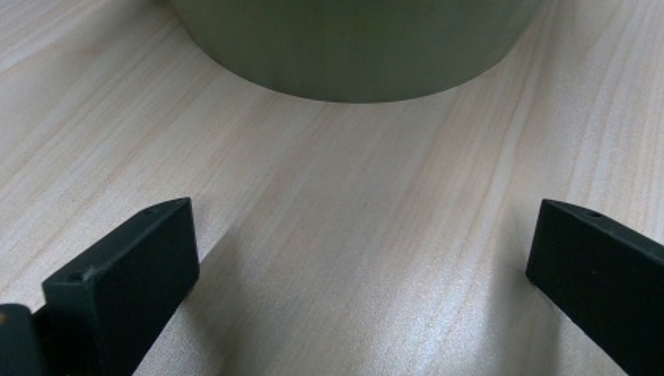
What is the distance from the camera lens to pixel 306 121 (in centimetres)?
12.0

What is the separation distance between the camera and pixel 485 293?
0.308 feet

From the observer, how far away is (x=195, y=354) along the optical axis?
8.7cm

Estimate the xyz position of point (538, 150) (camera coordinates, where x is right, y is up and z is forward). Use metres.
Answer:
(0.070, 0.013, 0.115)

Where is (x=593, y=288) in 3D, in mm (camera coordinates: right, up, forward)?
(53, -20, 68)

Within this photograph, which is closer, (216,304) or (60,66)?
(216,304)

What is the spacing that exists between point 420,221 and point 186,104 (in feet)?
0.301

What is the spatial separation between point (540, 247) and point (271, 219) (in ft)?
0.237

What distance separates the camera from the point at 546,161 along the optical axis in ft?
0.370

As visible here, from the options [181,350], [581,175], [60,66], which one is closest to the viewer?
[181,350]

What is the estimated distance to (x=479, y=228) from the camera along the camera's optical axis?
0.335 feet

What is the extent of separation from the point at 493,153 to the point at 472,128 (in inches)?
0.45

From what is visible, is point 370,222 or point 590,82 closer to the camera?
point 370,222

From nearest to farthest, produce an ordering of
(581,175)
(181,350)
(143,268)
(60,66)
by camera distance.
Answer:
(143,268) → (181,350) → (581,175) → (60,66)

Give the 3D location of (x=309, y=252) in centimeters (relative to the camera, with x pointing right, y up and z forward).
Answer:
(-0.7, -1.9, 9.9)

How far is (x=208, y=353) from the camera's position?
87 millimetres

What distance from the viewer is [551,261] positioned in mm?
79

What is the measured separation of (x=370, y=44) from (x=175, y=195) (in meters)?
0.075

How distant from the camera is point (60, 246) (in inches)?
3.92

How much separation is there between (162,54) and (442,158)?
0.115 metres

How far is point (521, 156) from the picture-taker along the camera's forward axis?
113 millimetres

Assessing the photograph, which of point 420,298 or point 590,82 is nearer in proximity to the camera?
point 420,298

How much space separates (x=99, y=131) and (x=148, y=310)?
8.3cm
